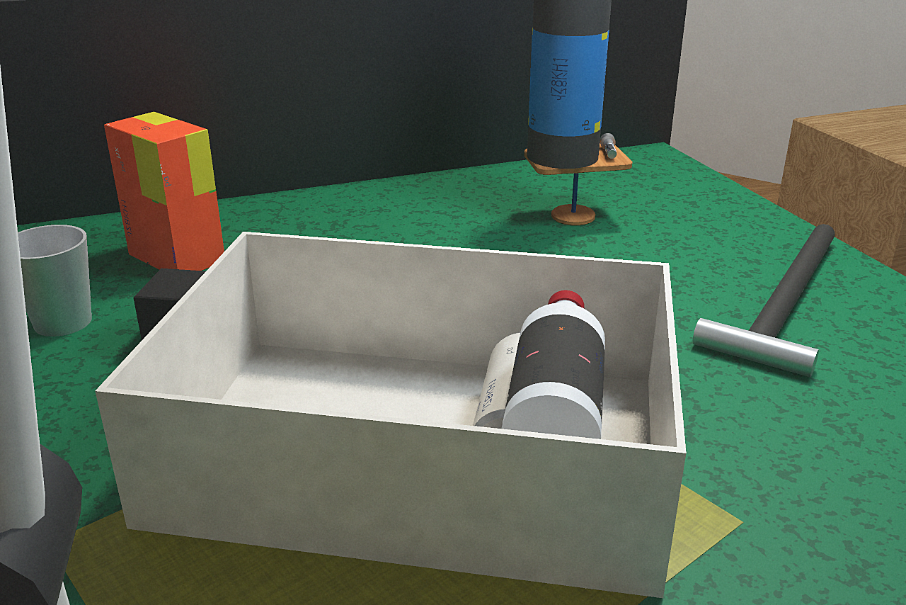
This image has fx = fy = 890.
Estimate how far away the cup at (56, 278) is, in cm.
90.6
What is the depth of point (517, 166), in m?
1.31
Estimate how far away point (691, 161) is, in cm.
133.1
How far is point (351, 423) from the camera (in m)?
0.56
